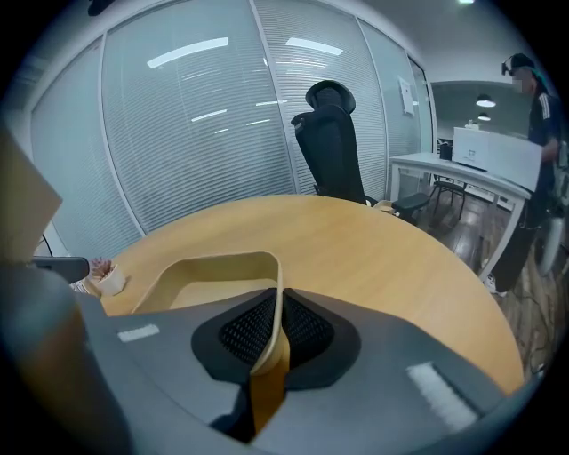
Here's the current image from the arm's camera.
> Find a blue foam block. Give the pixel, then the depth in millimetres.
There isn't a blue foam block in this view.
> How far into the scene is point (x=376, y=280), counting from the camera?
roughly 119 millimeters
